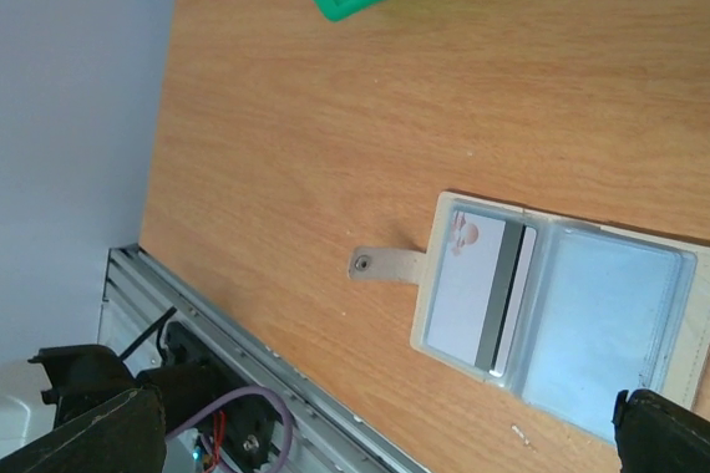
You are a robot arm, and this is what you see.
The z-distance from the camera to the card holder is 0.246 m.
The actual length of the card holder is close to 0.157 m.
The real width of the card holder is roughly 0.098 m.
